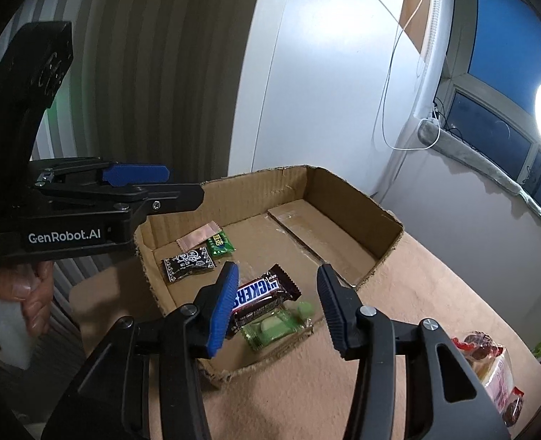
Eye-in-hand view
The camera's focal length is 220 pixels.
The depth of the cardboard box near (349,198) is 11.1 inches.
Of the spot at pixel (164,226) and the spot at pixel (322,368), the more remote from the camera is the spot at pixel (164,226).
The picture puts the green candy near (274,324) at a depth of 6.6 inches.
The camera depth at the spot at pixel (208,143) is 10.1 inches.
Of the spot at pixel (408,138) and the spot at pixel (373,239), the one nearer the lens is the spot at pixel (373,239).
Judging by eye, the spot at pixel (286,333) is 6.4 inches from the camera.
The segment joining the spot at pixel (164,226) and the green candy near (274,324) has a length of 5.6 inches.
